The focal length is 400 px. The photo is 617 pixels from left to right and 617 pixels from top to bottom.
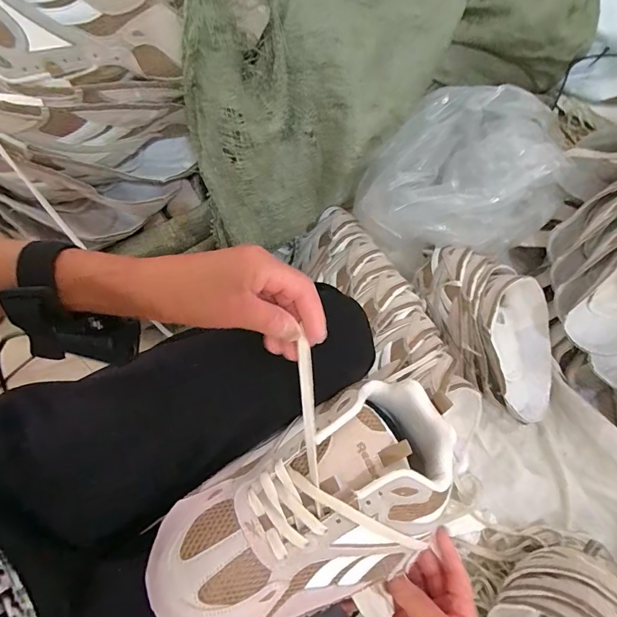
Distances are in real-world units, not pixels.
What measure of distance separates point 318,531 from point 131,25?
456mm

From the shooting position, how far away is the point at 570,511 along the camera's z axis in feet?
2.10

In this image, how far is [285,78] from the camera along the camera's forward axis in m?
0.46

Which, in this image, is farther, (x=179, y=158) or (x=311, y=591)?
(x=179, y=158)

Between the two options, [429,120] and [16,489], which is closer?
[16,489]

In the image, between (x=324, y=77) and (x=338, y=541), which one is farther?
(x=324, y=77)

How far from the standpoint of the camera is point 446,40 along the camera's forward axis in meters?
0.50

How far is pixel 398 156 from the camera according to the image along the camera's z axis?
2.074 feet

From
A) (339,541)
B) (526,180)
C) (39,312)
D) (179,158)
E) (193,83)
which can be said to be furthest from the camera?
(526,180)

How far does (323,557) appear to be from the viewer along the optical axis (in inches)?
11.24

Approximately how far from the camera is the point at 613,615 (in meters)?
0.48

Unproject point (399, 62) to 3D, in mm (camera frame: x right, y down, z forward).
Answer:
(108, -293, 484)

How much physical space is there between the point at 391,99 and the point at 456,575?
49.0 centimetres

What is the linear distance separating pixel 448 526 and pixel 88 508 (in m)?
0.52

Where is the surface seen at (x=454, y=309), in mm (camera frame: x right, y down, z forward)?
(237, 1, 660)

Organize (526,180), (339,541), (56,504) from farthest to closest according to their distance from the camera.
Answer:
(526,180)
(56,504)
(339,541)

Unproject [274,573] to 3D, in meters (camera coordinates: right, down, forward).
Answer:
(-0.023, 0.181, 0.277)

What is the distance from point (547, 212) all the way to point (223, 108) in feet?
1.91

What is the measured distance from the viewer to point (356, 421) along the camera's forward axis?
312mm

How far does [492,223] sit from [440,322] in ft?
0.59

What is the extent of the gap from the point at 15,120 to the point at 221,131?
203 millimetres

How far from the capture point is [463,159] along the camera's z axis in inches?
24.24

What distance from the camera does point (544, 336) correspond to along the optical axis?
0.71m
